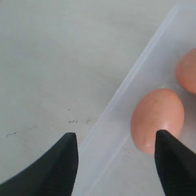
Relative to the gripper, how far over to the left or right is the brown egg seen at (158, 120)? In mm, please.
right: 34 mm
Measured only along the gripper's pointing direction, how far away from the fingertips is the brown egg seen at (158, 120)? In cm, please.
~3.8 cm
